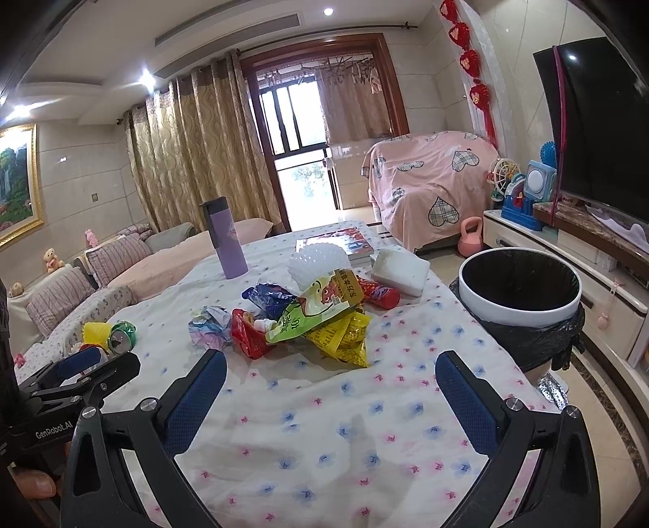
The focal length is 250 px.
**If the photo were flipped vertically, which side would the black liner be on, right or left?**
right

**A robot reported the black liner as the less distant object compared with the yellow wrapper. Was that report accurate?**
no

**To make the white foam block at (400, 269)'s bounding box enclose the black liner as well, do you extend it on the left or right side?**
right

**A robot reported the black liner as the more distant object compared with the yellow wrapper. Was that report accurate?**
yes

